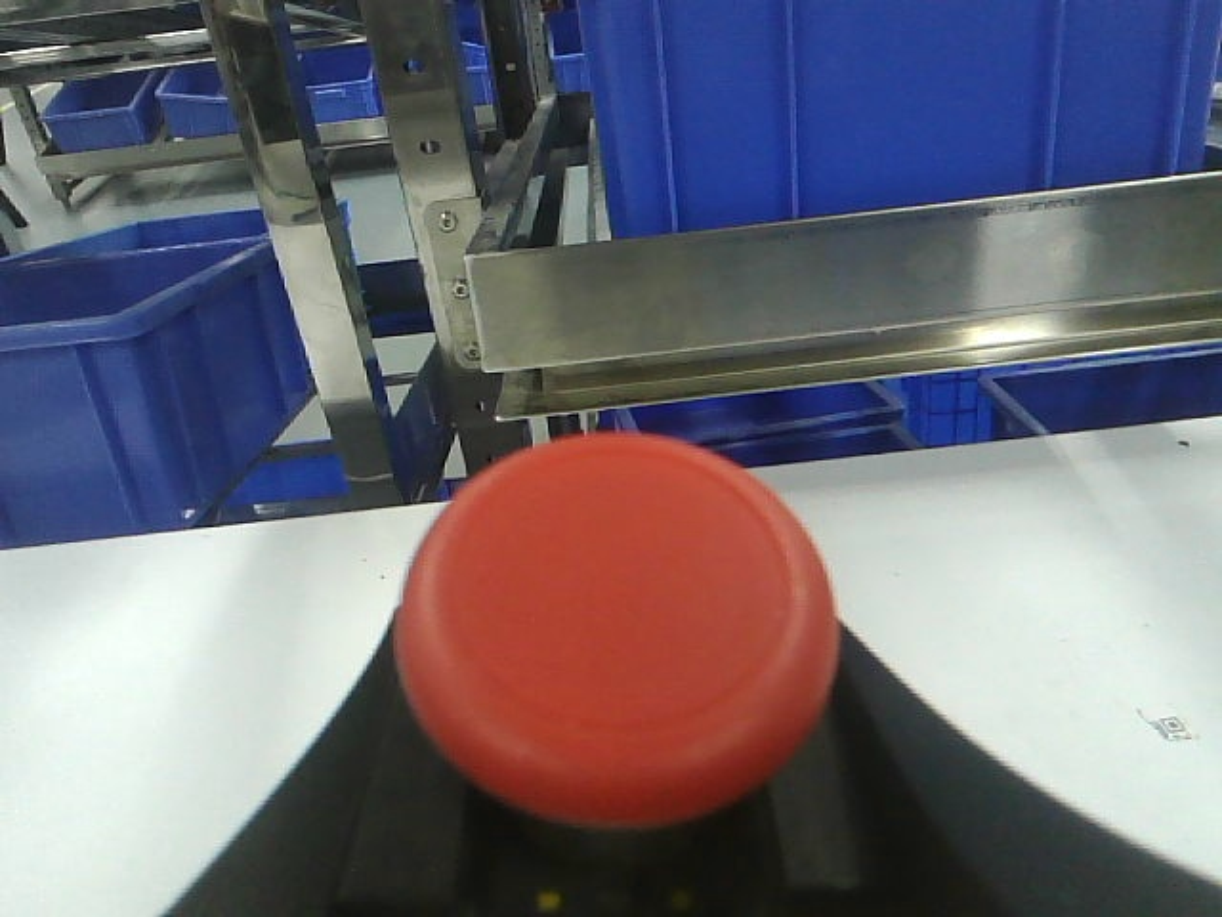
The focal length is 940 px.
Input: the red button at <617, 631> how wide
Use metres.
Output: 0.038 m, roughly.
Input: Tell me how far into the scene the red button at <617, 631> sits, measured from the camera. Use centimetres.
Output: About 8.2 cm from the camera.
